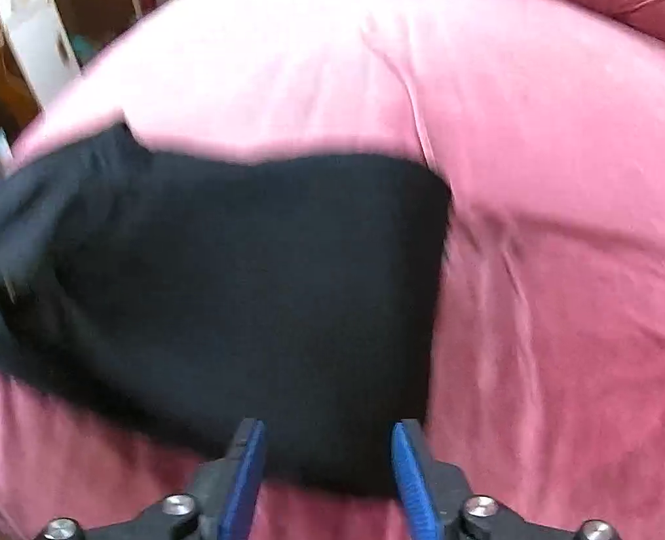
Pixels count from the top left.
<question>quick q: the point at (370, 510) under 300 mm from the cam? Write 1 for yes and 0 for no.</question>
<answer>1</answer>
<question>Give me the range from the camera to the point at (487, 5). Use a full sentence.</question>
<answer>From where the picture was taken, the point at (487, 5) is about 599 mm away.</answer>
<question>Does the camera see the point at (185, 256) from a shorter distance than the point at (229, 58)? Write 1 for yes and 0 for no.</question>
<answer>1</answer>
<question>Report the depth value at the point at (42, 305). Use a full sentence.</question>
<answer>The photo places the point at (42, 305) at a depth of 202 mm.</answer>
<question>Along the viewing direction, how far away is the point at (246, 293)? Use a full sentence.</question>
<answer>The point at (246, 293) appears at a camera distance of 192 mm.</answer>
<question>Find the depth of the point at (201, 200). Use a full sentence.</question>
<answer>The camera's distance to the point at (201, 200) comes out to 229 mm.</answer>
